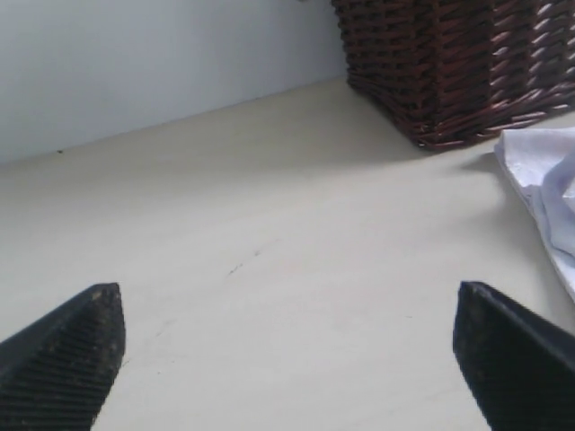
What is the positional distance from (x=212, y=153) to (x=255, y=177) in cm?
9.4

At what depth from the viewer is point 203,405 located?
0.28m

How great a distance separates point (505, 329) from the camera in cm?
9.5

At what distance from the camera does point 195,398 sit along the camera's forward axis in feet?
0.94

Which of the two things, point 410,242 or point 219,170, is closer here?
point 410,242

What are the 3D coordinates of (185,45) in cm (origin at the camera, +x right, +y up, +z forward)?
(-13.8, 20.6, 61.0)

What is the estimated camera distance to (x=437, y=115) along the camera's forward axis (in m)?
0.43

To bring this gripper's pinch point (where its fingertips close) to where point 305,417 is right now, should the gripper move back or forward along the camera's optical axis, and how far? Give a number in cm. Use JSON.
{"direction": "forward", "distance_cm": 14.3}

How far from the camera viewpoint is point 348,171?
1.524ft

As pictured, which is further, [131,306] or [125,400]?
[131,306]

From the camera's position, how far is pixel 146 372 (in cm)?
31.1

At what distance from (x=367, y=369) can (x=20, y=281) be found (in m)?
0.34

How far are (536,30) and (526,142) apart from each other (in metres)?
0.10

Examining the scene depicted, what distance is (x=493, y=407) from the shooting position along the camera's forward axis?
0.10m

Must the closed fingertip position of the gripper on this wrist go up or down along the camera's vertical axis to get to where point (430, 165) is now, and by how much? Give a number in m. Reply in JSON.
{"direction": "up", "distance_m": 0.062}

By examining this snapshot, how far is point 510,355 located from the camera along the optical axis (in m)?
0.09

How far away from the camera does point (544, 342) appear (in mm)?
85

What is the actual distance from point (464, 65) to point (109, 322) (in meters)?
0.39

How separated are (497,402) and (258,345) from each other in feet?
0.75

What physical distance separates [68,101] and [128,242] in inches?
11.68

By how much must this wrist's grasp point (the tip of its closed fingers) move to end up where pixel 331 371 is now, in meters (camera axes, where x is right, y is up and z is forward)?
(0.028, -0.080, 0.163)

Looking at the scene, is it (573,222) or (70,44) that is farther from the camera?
(70,44)

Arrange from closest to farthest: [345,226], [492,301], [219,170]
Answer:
[492,301], [345,226], [219,170]

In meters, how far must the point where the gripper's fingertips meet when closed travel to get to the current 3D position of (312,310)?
0.21

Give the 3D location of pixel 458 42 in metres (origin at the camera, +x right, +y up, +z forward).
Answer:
(0.152, 0.135, 0.394)

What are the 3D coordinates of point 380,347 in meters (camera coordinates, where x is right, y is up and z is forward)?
(0.061, -0.099, 0.289)

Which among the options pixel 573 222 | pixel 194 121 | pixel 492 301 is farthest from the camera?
pixel 194 121
